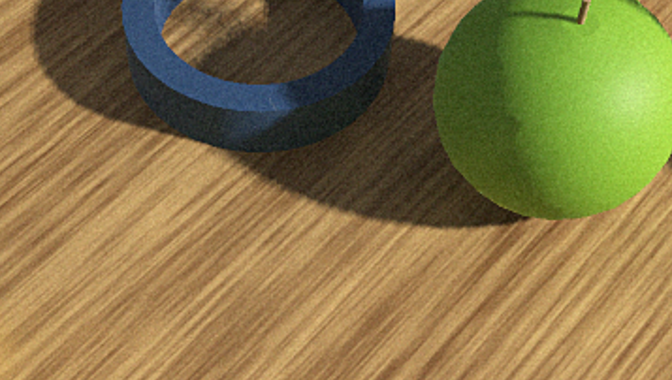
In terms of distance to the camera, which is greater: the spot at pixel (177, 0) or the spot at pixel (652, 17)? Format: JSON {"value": "spot at pixel (177, 0)"}
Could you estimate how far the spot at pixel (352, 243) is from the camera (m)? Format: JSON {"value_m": 0.423}
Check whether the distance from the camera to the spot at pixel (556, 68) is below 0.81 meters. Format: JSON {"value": true}
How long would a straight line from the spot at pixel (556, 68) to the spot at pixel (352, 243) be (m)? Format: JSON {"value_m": 0.094}
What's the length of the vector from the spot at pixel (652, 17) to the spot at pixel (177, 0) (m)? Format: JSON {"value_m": 0.181}
